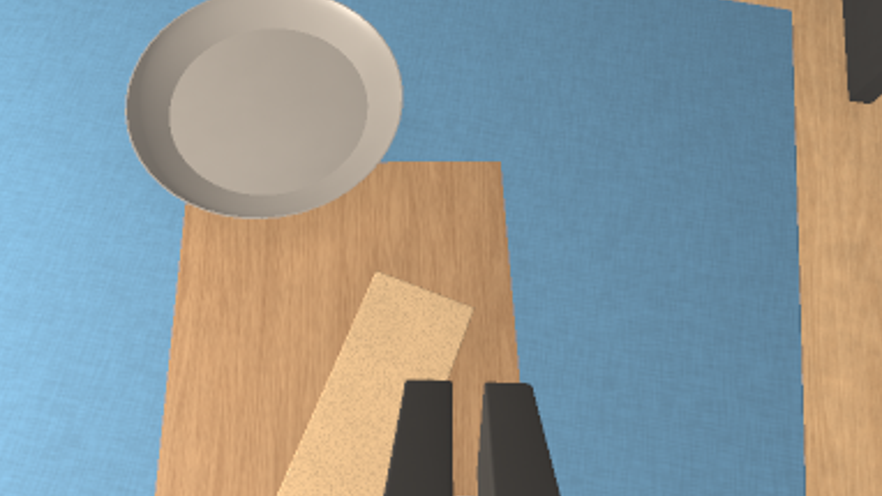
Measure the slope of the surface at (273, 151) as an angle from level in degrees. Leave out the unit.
0
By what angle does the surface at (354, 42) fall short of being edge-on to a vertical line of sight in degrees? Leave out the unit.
61
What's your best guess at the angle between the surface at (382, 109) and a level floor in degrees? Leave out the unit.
30
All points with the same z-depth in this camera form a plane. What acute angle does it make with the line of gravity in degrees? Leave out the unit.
67
